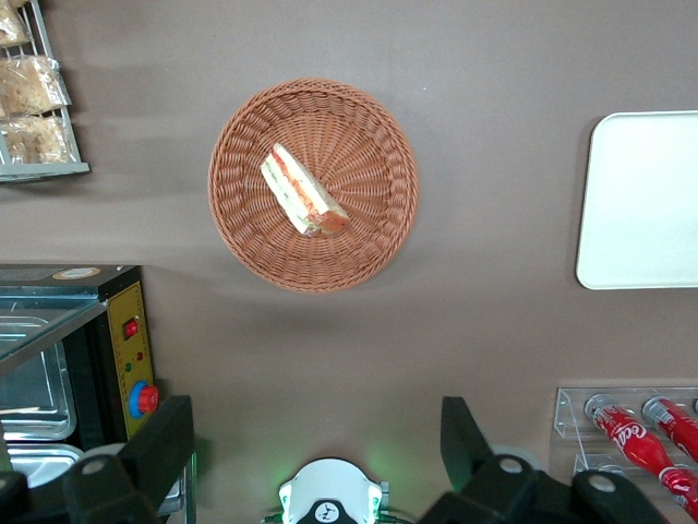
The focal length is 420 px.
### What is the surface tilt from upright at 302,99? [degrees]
Approx. 30°

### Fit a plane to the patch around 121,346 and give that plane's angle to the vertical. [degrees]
Approx. 1°

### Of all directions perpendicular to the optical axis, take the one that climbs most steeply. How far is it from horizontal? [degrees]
Approx. 14°

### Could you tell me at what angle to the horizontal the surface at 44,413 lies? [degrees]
Approx. 24°

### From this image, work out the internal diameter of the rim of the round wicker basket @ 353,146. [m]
Approx. 0.27 metres

